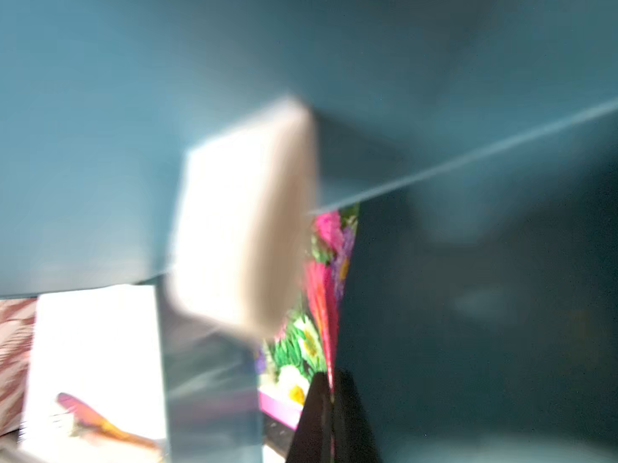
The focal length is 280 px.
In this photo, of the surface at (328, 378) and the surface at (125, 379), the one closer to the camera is the surface at (328, 378).
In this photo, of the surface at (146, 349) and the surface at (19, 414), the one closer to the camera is the surface at (146, 349).
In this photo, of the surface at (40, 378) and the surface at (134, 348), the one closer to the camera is the surface at (134, 348).
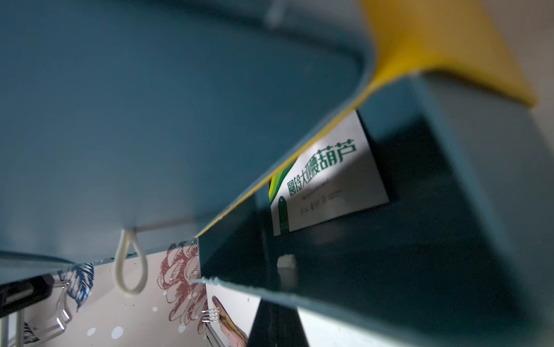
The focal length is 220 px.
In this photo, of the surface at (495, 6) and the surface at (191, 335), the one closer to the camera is the surface at (495, 6).
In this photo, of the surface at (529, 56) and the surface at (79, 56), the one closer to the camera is the surface at (79, 56).
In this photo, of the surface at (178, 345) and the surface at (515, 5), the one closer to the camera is the surface at (515, 5).
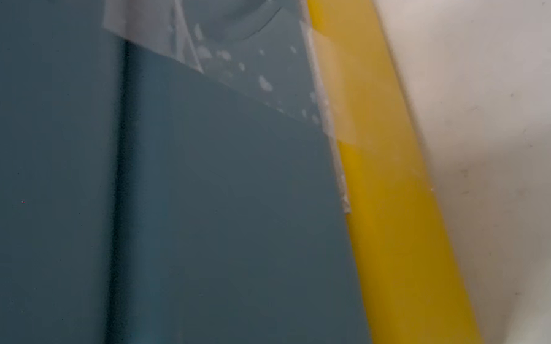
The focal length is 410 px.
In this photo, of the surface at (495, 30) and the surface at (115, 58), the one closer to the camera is the surface at (115, 58).
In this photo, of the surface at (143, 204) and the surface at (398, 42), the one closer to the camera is the surface at (143, 204).
